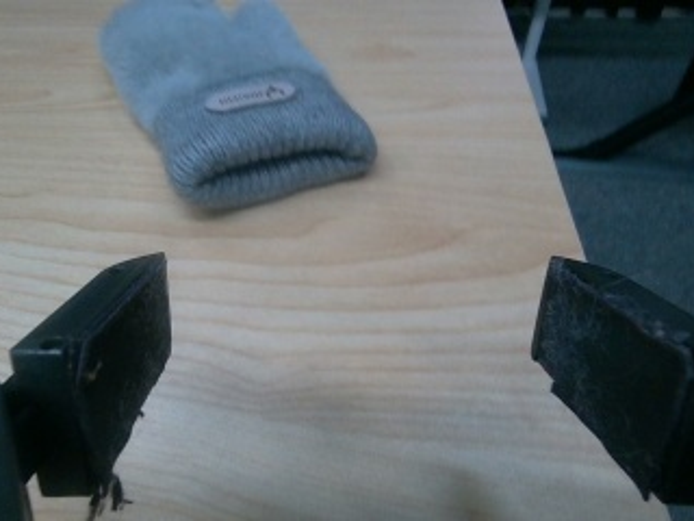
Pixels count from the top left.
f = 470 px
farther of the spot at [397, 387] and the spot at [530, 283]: the spot at [530, 283]
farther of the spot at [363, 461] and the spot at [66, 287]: the spot at [66, 287]
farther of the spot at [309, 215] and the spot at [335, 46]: the spot at [335, 46]
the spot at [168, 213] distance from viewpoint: 19.0 cm
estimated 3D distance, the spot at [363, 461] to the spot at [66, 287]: 12.0 cm
